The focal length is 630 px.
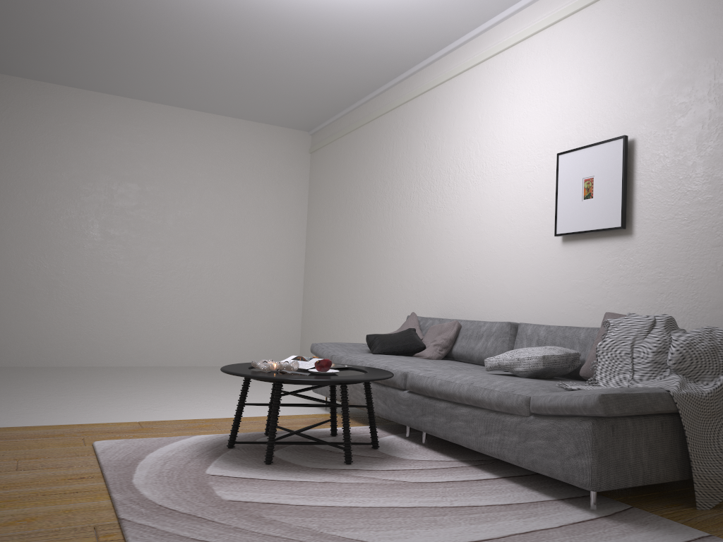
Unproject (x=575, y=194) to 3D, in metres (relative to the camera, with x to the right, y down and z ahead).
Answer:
(1.25, -0.51, 4.13)

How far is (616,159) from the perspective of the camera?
3853mm

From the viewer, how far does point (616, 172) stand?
3852 millimetres

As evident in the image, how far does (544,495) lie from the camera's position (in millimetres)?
2724

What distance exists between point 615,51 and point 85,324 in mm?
6231

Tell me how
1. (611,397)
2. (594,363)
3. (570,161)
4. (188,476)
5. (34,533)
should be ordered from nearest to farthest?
(34,533) < (611,397) < (188,476) < (594,363) < (570,161)

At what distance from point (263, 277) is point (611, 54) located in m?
5.43

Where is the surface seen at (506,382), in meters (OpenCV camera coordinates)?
(0.60, 0.56, 3.15)

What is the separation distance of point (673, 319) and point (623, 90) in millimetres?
1602

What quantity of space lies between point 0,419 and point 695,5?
15.9 feet

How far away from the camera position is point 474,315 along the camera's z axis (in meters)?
5.11

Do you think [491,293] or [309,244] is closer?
[491,293]

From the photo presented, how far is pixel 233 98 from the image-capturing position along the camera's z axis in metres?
7.37

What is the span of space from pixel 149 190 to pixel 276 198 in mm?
1609

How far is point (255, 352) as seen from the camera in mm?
8179

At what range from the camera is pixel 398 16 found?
5.14 m

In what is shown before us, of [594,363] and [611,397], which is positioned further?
[594,363]

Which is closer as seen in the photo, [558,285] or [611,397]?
[611,397]

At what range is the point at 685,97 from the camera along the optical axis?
3.54 meters

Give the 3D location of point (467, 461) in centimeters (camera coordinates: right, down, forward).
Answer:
(43, 100, 329)

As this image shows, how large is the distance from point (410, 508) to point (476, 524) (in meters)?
0.28

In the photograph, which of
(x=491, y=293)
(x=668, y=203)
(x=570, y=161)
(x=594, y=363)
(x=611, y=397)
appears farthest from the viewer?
(x=491, y=293)

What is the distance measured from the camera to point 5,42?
604 cm
